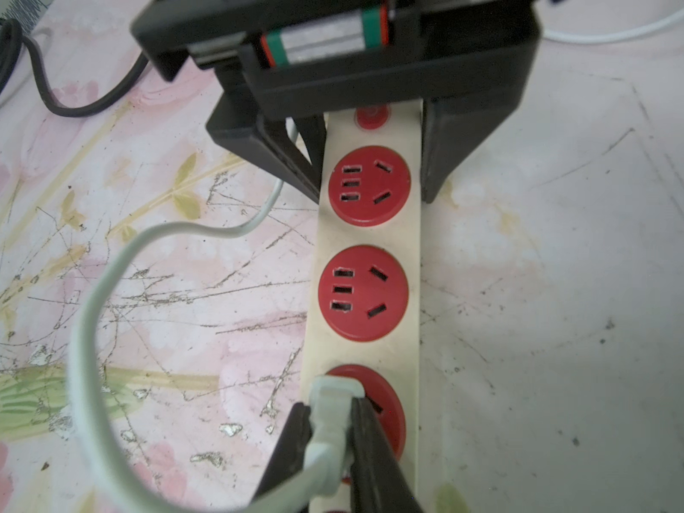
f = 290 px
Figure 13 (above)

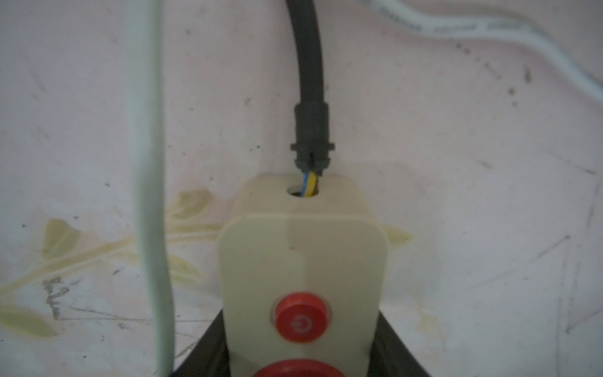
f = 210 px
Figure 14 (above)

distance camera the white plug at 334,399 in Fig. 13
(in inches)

Roughly 3.6 inches.

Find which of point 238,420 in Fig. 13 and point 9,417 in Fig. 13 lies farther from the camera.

Farther: point 9,417 in Fig. 13

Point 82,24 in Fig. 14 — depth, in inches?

That's 2.5 inches.

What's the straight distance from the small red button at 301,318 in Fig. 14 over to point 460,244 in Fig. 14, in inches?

The distance is about 3.0 inches.

